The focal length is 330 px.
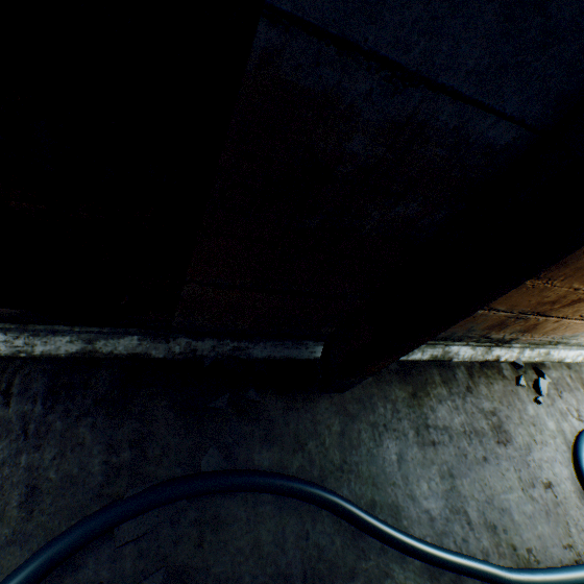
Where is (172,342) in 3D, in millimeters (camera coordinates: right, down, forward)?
(-636, 269, 1745)

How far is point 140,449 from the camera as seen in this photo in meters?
1.52

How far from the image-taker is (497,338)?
2.71 m

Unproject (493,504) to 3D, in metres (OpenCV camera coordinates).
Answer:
(1.26, 1.33, 2.15)

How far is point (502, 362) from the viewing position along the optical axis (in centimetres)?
299

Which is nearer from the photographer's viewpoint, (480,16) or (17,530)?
(480,16)

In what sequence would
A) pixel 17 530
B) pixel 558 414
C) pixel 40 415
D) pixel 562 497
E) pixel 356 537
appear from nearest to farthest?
1. pixel 17 530
2. pixel 40 415
3. pixel 356 537
4. pixel 562 497
5. pixel 558 414

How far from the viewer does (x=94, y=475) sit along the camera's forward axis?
1396 mm

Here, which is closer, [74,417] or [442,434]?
[74,417]

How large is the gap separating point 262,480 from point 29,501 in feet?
3.08

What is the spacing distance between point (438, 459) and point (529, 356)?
5.18 feet

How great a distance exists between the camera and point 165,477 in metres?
1.50

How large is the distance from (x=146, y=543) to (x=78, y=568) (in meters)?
0.24

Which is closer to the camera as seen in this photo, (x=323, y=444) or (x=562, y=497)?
(x=323, y=444)

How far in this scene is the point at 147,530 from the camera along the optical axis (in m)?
1.34

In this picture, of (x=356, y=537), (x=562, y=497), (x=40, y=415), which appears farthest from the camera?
(x=562, y=497)

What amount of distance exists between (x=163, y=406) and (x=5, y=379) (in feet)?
2.27

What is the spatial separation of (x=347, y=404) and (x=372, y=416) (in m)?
0.18

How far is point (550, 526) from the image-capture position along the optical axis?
2234mm

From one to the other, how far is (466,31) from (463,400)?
7.92ft

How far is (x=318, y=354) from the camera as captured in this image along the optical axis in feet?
7.05

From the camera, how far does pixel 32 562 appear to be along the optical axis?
1126 millimetres

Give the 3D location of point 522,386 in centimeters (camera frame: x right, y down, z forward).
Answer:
(195, 80, 291)
